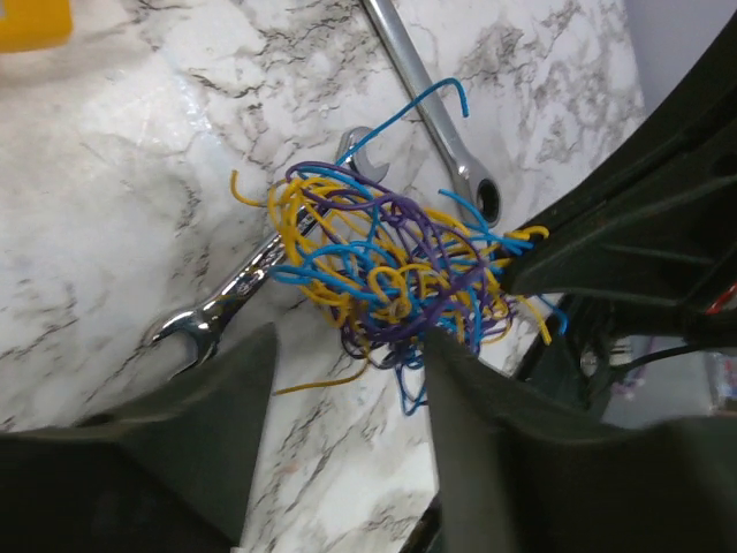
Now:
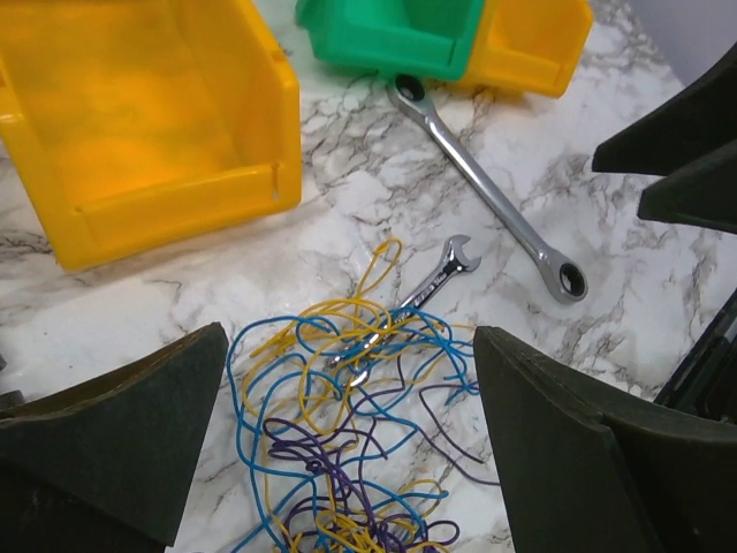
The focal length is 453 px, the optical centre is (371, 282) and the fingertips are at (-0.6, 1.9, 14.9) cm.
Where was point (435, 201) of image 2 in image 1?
[334, 66]
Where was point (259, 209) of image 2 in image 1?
out of view
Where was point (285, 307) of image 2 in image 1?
[54, 246]
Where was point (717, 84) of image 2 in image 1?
out of view
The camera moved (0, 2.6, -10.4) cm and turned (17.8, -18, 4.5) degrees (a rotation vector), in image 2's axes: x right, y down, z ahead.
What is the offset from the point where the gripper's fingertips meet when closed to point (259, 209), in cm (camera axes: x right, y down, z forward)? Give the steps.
Same point in image 1: out of view, so can't triangulate
Estimated depth: about 24.0 cm
Right of the camera = (x - centre x) * depth / focal length = (259 - 371) * 24.0 / 453 = -5.9 cm
Down from the camera = (y - centre y) * depth / focal length = (209 - 282) * 24.0 / 453 = -3.9 cm
From the fingertips = (right, down, depth) - fingertips = (-5.9, -3.9, 24.0) - (-0.6, 1.9, 14.9) = (-5.3, -5.8, 9.1) cm
Between the fingers? no
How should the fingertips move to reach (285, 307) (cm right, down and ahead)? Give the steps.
Same point in image 1: (54, 246)
Lens distortion: small
Without the rotation = (54, 246) rotated by (-17.8, 18, -4.5) degrees = (231, 402)
Shift in y = 402 - 307 = 95 px
Pixels from centre = 402 - 282 = 120 px
Depth = (focal length * move down - pixels from centre * move ahead) / shift = (453 * 2.6 - 120 * (-10.4)) / 95 = (1177.8 - (-1248)) / 95 = 2425.8 / 95 = 25.5 cm
Right of the camera = (x - centre x) * depth / focal length = (285 - 371) * 25.5 / 453 = -4.8 cm
Down from the camera = (y - centre y) * depth / focal length = (307 - 282) * 25.5 / 453 = 1.4 cm
From the fingertips = (right, down, depth) - fingertips = (-4.8, 1.4, 25.5) - (-0.6, 1.9, 14.9) = (-4.2, -0.5, 10.6) cm
Between the fingers? no
